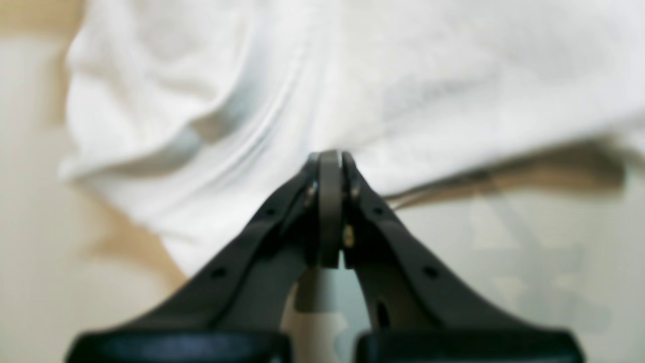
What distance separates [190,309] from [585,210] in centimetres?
15.6

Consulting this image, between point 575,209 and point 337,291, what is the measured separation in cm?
11.1

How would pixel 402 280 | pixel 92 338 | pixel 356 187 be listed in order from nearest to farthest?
pixel 92 338 < pixel 402 280 < pixel 356 187

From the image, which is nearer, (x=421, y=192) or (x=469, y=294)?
(x=469, y=294)

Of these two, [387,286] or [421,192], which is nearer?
[387,286]

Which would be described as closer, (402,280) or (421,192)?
(402,280)

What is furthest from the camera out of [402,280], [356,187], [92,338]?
[356,187]

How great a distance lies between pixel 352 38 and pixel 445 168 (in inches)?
2.95

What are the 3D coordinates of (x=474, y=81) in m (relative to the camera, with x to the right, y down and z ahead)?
(0.067, -0.047, 0.125)

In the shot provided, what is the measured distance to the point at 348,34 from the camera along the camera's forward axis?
13.0 cm

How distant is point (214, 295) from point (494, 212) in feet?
0.39

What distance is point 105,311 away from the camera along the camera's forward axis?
0.12 m

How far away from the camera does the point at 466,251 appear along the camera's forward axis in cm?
12.2

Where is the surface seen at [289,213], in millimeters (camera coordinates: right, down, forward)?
(-12, 9, 88)

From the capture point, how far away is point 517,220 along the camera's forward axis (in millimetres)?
121

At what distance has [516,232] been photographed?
12.1 centimetres

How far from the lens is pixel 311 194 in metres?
0.10

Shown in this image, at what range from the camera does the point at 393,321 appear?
0.07m

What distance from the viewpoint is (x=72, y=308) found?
0.12 metres

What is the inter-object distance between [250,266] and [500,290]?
0.11 meters

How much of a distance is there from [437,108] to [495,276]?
0.262 ft

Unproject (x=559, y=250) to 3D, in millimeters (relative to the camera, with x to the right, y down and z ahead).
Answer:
(103, 29, 120)

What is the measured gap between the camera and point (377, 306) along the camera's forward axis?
3.23 inches
